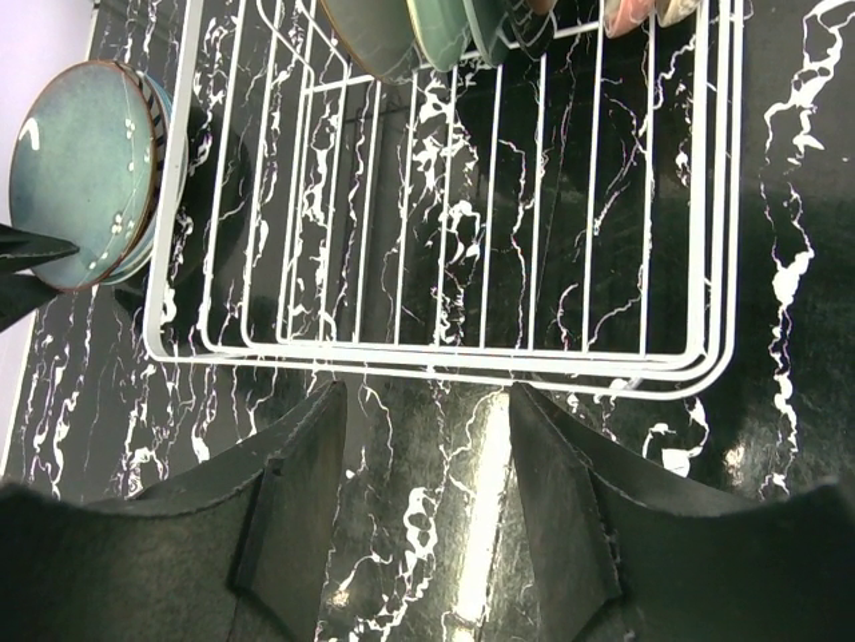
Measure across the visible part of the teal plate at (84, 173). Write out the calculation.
Real span ≈ 20.7 cm
Edges: (82, 63), (82, 286)
Span in the image = 286 − 63 = 223 px
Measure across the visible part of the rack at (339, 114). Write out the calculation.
Real span ≈ 32.9 cm
Edges: (164, 185), (738, 201)
Span in the image = √((738 − 164)² + (201 − 185)²) = 574 px
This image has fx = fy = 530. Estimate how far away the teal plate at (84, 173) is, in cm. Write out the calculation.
Depth = focal length × real span ÷ span in the image = 530 × 20.7 ÷ 223 = 49.2 cm
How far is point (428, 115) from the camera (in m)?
0.372
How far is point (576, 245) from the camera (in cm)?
31.1
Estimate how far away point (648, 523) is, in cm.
5.5
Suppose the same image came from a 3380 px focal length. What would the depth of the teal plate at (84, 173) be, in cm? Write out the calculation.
Depth = focal length × real span ÷ span in the image = 3380 × 20.7 ÷ 223 = 313.7 cm
